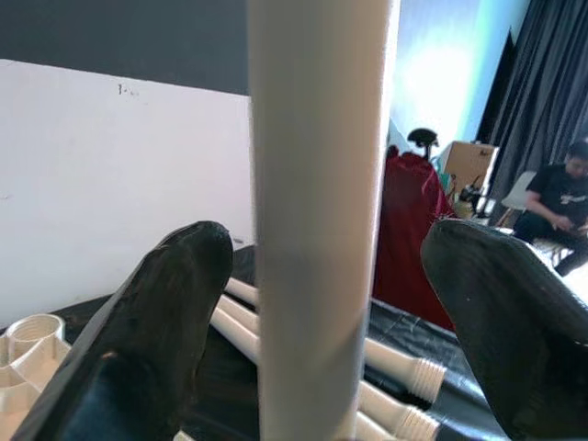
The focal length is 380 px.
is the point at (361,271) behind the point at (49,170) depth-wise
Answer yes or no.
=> No.
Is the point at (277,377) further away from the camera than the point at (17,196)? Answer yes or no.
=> No.
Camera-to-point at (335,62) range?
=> 6.7 cm.
